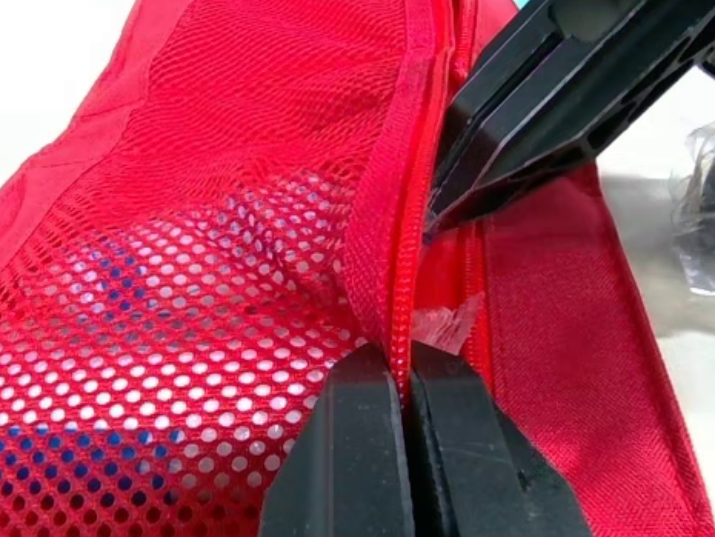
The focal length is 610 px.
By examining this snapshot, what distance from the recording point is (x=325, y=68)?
0.594 feet

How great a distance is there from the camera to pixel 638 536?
104 millimetres

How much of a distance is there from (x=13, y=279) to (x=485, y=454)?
4.86 inches

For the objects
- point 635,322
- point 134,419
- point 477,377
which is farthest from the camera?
point 635,322

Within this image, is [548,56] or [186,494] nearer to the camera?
[186,494]

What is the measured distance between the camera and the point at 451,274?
0.143 meters

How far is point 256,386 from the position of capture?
0.105 metres

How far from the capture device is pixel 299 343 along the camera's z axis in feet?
0.363

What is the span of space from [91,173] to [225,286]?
8.4 centimetres

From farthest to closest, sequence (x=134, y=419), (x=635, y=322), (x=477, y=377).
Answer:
1. (x=635, y=322)
2. (x=134, y=419)
3. (x=477, y=377)

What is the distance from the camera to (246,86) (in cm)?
18.8

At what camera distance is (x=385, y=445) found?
0.207 feet

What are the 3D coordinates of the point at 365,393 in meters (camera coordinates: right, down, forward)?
(0.001, 0.015, 0.071)

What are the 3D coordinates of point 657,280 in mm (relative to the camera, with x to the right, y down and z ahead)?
(73, 3, 149)

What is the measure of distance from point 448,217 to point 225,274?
5.3 cm

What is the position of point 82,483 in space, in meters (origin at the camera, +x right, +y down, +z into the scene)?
(-0.047, 0.037, 0.098)

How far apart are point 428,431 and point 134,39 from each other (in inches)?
8.66

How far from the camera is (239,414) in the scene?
10.1 cm

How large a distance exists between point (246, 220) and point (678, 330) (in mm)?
101

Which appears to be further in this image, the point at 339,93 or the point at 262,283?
the point at 339,93

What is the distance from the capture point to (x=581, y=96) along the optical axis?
12.6 centimetres

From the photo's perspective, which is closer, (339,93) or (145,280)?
(145,280)
